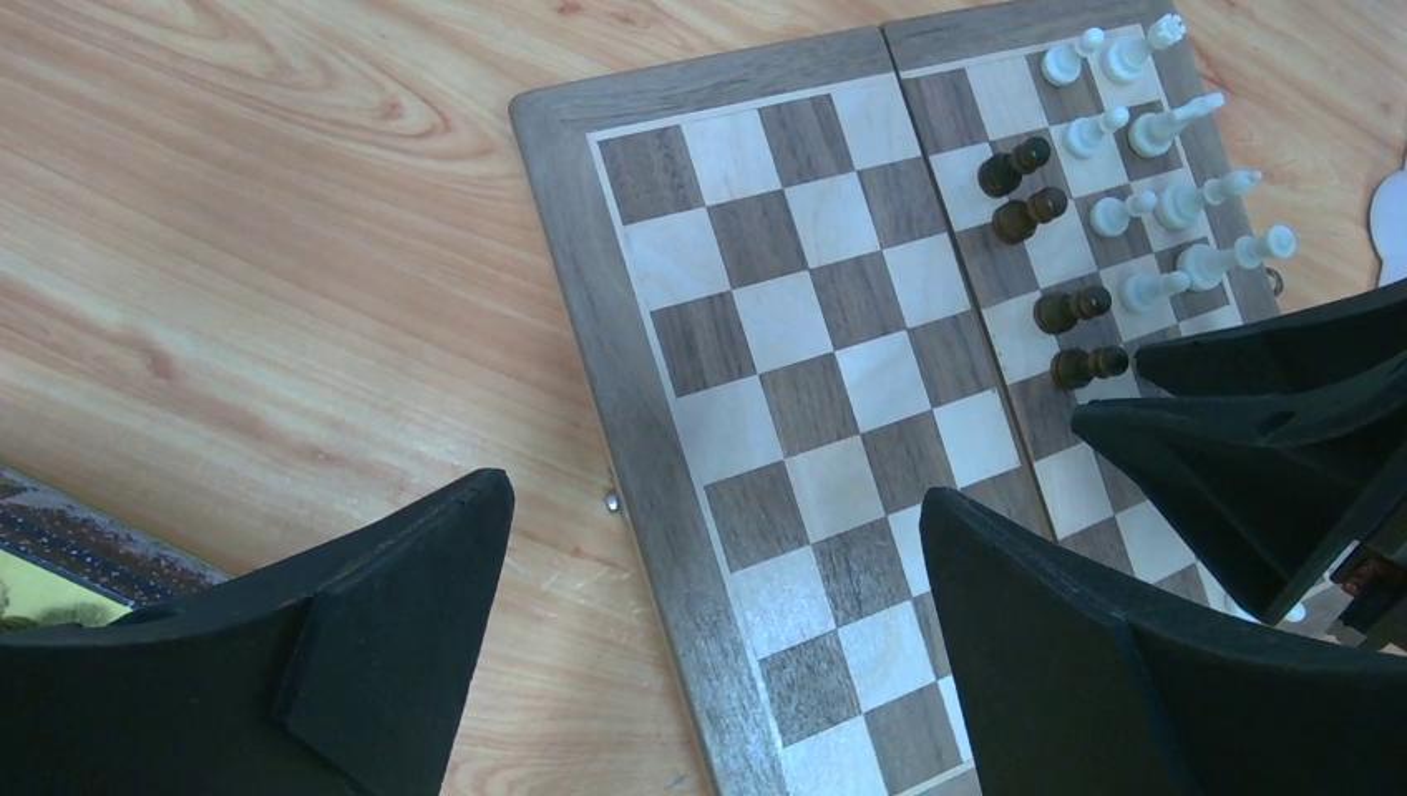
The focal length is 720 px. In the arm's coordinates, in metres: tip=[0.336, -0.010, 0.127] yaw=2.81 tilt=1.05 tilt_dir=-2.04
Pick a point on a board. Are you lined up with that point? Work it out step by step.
Board: at (798, 305)
Spot straight below the gripper: (651, 502)
Error right in the picture: about 0.050 m
Error up in the picture: about 0.070 m
Picture right, in the arm's axes = (cos(yaw), sin(yaw)) = (cos(2.81), sin(2.81)) = (-0.946, 0.326)
Picture up, in the arm's axes = (-sin(yaw), cos(yaw)) = (-0.326, -0.946)
Move = error right * picture right + error up * picture up = 0.050 * (-0.946, 0.326) + 0.070 * (-0.326, -0.946) = (-0.070, -0.050) m
Target = tip + move = (0.336, -0.010) + (-0.070, -0.050) = (0.266, -0.060) m
Length of the move = sqrt((-0.070)^2 + (-0.050)^2) = 0.086 m
Lined up (within 0.02 m)? 0.086 >= 0.02, so no
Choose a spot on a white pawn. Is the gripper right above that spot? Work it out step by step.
White pawn: at (1062, 62)
Spot straight below the gripper: (651, 502)
Error right in the picture: about 0.156 m
Error up in the picture: about 0.176 m
Picture right, in the arm's axes = (cos(yaw), sin(yaw)) = (cos(2.81), sin(2.81)) = (-0.946, 0.326)
Picture up, in the arm's axes = (-sin(yaw), cos(yaw)) = (-0.326, -0.946)
Move = error right * picture right + error up * picture up = 0.156 * (-0.946, 0.326) + 0.176 * (-0.326, -0.946) = (-0.205, -0.116) m
Target = tip + move = (0.336, -0.010) + (-0.205, -0.116) = (0.131, -0.126) m
Length of the move = sqrt((-0.205)^2 + (-0.116)^2) = 0.236 m
Lined up (within 0.02 m)? 0.236 >= 0.02, so no
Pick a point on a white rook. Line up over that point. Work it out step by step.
White rook: at (1203, 261)
Spot straight below the gripper: (651, 502)
Error right in the picture: about 0.218 m
Error up in the picture: about 0.100 m
Picture right, in the arm's axes = (cos(yaw), sin(yaw)) = (cos(2.81), sin(2.81)) = (-0.946, 0.326)
Picture up, in the arm's axes = (-sin(yaw), cos(yaw)) = (-0.326, -0.946)
Move = error right * picture right + error up * picture up = 0.218 * (-0.946, 0.326) + 0.100 * (-0.326, -0.946) = (-0.239, -0.024) m
Target = tip + move = (0.336, -0.010) + (-0.239, -0.024) = (0.097, -0.034) m
Length of the move = sqrt((-0.239)^2 + (-0.024)^2) = 0.240 m
Already lined up (within 0.02 m)? 0.240 >= 0.02, so no
